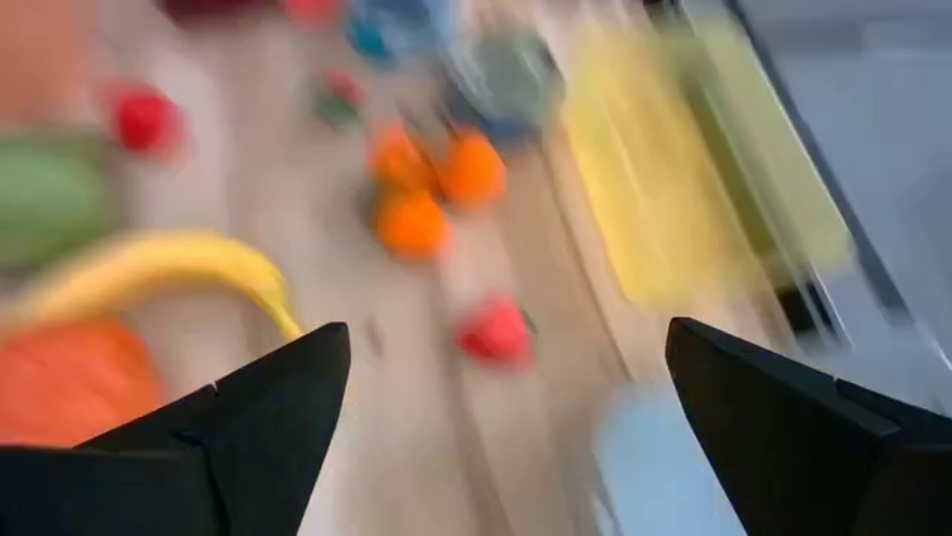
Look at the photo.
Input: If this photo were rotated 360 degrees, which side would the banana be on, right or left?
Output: left
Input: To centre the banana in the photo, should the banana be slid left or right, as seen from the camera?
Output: right
